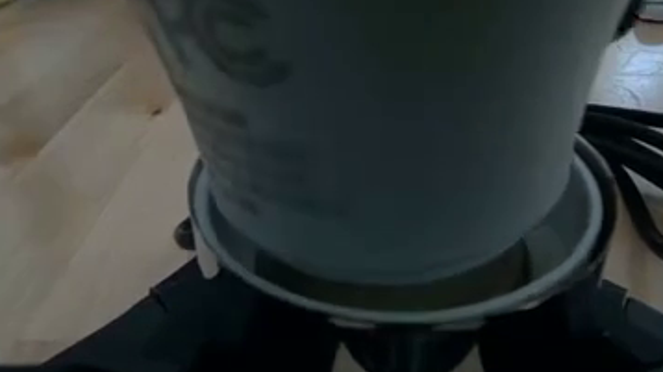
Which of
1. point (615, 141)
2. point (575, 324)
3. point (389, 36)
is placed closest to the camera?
point (389, 36)

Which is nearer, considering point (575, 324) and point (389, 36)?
point (389, 36)

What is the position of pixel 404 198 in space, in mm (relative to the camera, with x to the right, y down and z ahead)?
(8, 1, 63)

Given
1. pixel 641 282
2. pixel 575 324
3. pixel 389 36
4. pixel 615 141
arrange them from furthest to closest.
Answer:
pixel 615 141 → pixel 641 282 → pixel 575 324 → pixel 389 36

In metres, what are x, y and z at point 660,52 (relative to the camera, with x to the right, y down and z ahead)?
(0.159, -0.065, 0.291)

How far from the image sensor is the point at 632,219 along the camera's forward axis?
7.16 inches

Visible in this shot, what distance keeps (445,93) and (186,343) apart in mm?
38

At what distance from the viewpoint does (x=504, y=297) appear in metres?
0.073

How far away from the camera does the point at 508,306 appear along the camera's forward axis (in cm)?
7.2

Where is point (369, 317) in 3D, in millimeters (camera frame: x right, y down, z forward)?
(4, 15, 72)

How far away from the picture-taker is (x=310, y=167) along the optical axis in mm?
61

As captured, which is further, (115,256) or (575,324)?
(115,256)

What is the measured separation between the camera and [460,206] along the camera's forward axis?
0.066 m

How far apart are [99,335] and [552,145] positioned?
54 mm

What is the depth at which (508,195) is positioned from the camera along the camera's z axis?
68 millimetres

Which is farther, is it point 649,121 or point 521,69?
point 649,121

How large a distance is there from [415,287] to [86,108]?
0.254 metres

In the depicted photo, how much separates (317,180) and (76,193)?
181mm

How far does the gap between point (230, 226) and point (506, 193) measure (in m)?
0.034

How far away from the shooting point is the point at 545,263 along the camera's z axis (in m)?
0.077

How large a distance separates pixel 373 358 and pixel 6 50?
0.379m

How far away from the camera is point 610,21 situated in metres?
0.056

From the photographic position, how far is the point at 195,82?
59 mm
